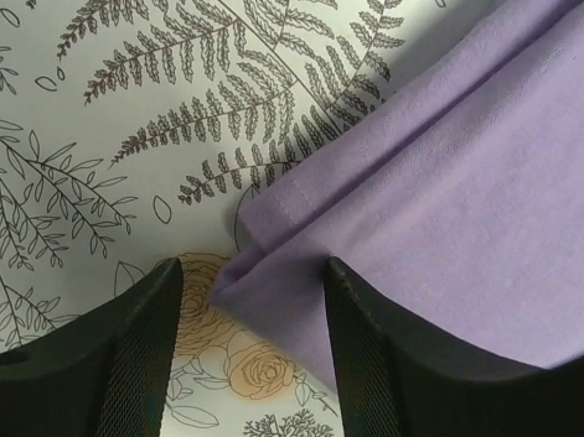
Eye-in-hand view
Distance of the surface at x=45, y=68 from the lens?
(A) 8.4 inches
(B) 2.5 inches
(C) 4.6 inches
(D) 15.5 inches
C
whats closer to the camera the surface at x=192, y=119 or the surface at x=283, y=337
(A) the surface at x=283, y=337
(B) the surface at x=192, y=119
B
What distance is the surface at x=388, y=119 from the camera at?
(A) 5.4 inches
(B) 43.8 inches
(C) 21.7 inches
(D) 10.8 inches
A
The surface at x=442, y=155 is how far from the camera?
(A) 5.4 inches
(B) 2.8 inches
A
